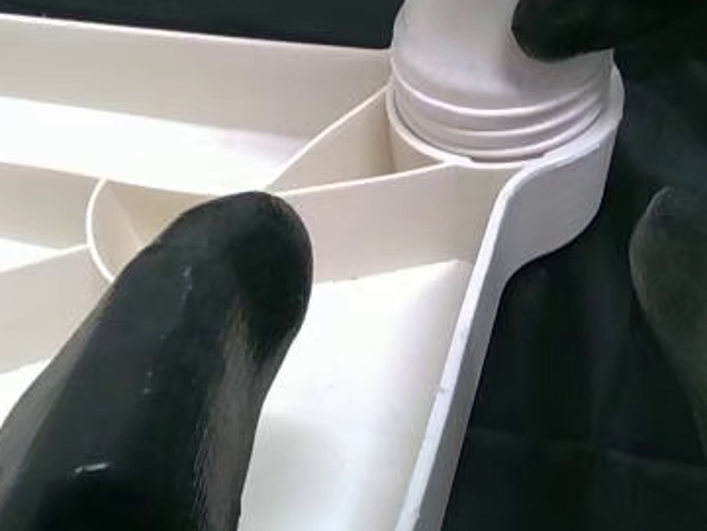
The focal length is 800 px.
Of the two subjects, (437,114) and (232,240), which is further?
(437,114)

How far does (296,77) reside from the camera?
236 millimetres

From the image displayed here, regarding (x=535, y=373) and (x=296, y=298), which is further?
(x=535, y=373)

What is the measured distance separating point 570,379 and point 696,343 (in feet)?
0.335

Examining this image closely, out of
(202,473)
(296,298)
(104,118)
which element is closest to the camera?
(202,473)

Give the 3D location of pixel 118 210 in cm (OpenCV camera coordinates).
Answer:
(-6.0, -1.4, 20.5)

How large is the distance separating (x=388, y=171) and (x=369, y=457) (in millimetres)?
91

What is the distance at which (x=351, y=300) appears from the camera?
0.202 m

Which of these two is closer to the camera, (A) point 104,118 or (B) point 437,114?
(B) point 437,114

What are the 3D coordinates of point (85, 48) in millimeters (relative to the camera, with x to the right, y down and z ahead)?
(-87, -71, 255)

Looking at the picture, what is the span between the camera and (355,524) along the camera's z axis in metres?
0.150

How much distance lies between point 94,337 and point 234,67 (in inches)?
7.40

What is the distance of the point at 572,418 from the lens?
0.177m

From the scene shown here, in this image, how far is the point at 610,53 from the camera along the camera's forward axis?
0.582 feet

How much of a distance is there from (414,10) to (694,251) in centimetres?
10.9

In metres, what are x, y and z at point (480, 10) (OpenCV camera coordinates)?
(0.027, -0.053, 0.159)

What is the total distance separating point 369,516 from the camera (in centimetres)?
15.0

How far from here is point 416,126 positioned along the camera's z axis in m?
0.184

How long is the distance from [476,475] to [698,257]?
101mm

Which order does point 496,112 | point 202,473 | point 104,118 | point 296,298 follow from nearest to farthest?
point 202,473
point 296,298
point 496,112
point 104,118

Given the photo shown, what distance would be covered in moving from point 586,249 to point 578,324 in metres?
0.024

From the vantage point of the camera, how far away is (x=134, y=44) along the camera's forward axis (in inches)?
9.72

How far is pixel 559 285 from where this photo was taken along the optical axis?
20.0 centimetres
